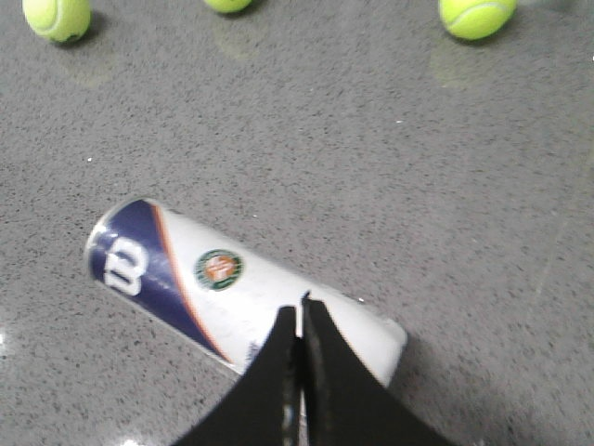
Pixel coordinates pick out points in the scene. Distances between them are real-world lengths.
**Question:** How far is it from pixel 200,139 over to pixel 252,57? Tell me briefly.
**Answer:** That's roughly 12cm.

**Question:** How far is it from pixel 469,238 over to pixel 533,58? Tell me briefly.
**Answer:** That's roughly 22cm.

**Question:** How far is it from pixel 228,378 over to pixel 227,296? Tell me briefly.
**Answer:** That's roughly 9cm.

**Question:** For this image, is the camera closer to pixel 345,143 or not, when compared with pixel 469,238? Return a boolean.
**Answer:** False

**Question:** Could you estimate how far pixel 200,139 is from the camera? Tell me briefly.
**Answer:** I'd say 44cm.

